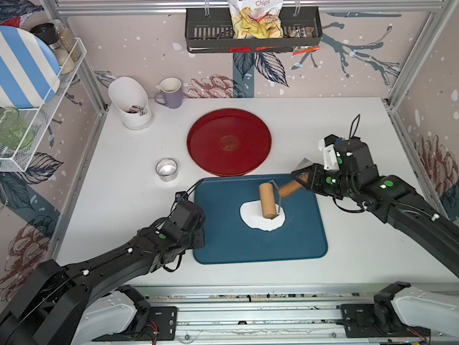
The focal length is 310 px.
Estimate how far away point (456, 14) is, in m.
0.941
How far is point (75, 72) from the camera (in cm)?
88.0
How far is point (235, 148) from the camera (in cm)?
110.5
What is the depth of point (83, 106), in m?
1.159
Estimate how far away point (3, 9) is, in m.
0.775
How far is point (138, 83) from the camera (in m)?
1.101
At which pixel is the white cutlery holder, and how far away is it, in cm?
(129, 97), 111.0 cm
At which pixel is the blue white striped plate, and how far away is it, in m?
(14, 68), 0.745 m
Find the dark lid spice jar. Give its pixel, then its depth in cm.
(50, 33), 80.4 cm
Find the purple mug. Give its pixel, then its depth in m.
(169, 93), 1.162 m
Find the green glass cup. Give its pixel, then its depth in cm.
(7, 124), 71.9 cm
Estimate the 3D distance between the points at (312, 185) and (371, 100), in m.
0.696
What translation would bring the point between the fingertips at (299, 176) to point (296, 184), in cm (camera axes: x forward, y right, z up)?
-2.6, -1.3, -1.7
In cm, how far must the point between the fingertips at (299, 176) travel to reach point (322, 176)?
10.5
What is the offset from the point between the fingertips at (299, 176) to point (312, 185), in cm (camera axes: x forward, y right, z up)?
-11.2, 0.4, -0.5
